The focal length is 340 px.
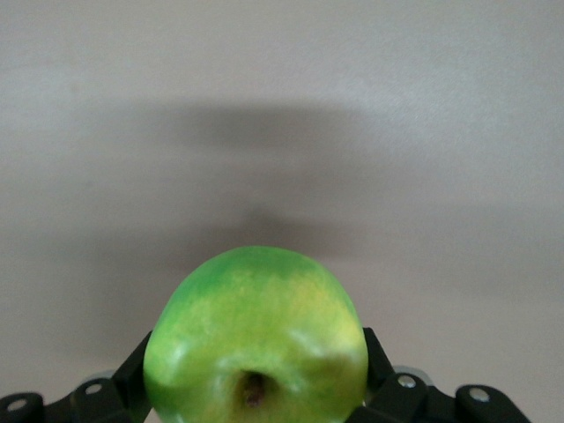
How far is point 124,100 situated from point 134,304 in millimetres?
193

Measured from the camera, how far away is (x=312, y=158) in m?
0.28

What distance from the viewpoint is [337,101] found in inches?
10.39

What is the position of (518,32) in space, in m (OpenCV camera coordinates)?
(0.164, -0.127, 0.237)

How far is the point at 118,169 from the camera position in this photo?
0.30 meters

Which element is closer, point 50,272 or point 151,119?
point 151,119

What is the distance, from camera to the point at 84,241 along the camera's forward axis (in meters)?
0.32

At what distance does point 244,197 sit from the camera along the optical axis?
0.964 feet

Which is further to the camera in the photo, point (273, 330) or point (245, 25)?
point (245, 25)

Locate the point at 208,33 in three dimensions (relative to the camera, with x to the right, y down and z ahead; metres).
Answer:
(-0.059, -0.139, 0.262)

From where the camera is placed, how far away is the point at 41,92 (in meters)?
0.29

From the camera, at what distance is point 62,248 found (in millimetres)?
329

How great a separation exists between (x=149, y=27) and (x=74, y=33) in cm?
6.5

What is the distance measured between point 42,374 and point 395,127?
44.4 cm

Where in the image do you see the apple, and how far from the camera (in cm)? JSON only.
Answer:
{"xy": [256, 338], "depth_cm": 10.4}

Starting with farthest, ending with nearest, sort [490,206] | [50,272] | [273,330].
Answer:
[50,272]
[490,206]
[273,330]

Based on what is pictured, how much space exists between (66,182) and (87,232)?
0.161 ft

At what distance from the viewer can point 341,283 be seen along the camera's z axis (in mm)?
302
